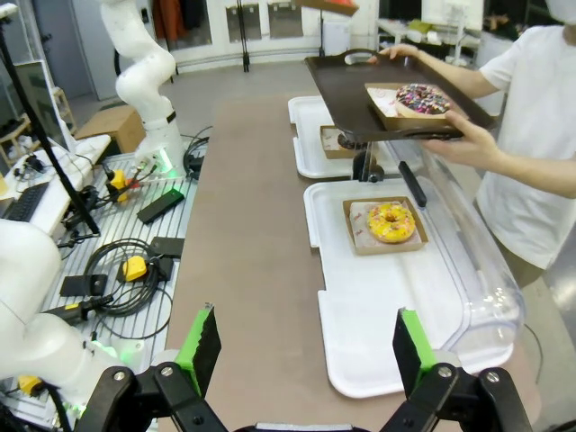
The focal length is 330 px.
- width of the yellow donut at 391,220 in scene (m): 0.09
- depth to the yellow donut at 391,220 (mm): 616
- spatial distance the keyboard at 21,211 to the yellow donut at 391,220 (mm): 1169
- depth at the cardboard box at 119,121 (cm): 243
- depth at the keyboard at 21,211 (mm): 871
